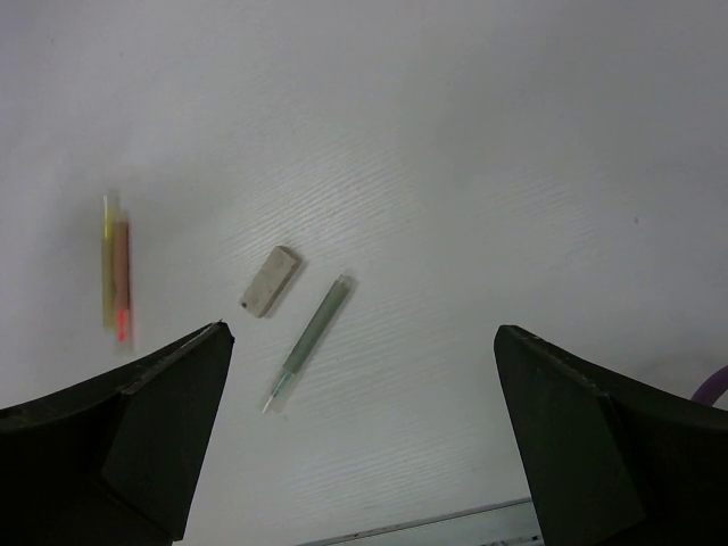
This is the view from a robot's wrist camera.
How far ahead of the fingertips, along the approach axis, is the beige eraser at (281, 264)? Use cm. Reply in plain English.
The approach depth from the fingertips to the beige eraser at (281, 264) is about 13.4 centimetres.
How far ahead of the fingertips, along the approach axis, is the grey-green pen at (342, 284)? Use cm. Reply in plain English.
The approach depth from the fingertips to the grey-green pen at (342, 284) is about 11.7 centimetres.
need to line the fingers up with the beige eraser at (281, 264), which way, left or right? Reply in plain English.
To reach the beige eraser at (281, 264), the hand has to go left.
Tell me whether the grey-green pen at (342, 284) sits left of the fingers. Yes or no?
Yes.
